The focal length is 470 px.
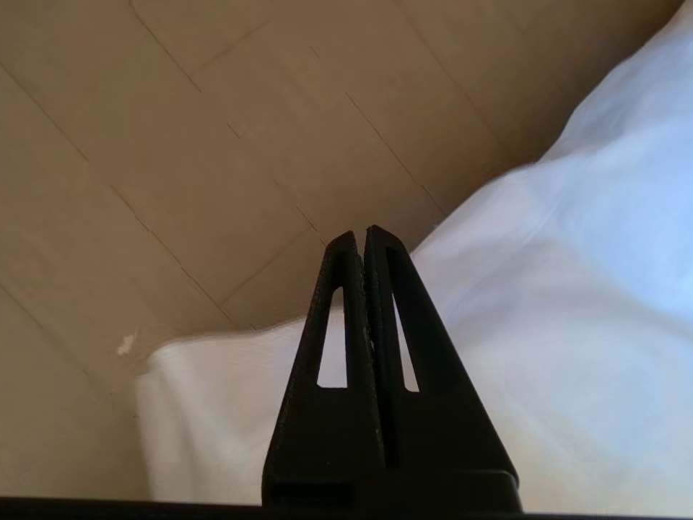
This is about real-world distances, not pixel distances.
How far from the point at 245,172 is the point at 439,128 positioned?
0.330 metres

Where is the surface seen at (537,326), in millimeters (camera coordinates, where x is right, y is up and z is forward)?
(88, -30, 222)

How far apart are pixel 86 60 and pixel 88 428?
51.3 centimetres

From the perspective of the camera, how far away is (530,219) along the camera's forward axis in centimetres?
28.1

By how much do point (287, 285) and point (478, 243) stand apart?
482 millimetres

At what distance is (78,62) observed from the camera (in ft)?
2.099

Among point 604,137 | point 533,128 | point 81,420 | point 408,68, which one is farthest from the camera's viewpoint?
point 533,128

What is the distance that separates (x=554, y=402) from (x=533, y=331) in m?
0.032

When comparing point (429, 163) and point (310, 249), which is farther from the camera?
point (429, 163)

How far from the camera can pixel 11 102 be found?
2.018ft

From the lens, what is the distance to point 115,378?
64.1 centimetres

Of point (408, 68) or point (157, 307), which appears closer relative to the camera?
point (157, 307)

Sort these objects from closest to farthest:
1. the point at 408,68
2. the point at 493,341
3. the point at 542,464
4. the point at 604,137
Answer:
the point at 542,464 → the point at 493,341 → the point at 604,137 → the point at 408,68

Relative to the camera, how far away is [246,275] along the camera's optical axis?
703mm

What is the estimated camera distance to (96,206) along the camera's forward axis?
2.100 feet

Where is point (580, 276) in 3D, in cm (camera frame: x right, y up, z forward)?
(12.0, -0.8, 24.8)

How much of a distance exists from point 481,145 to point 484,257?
60.8 cm

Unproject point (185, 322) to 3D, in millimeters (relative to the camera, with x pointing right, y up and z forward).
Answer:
(-231, -90, 670)

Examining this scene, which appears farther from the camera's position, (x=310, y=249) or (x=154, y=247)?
(x=310, y=249)

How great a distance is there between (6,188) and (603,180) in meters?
0.691

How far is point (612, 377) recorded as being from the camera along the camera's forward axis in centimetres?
20.8

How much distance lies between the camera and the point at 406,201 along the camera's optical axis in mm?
775

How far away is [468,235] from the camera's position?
27.4 cm
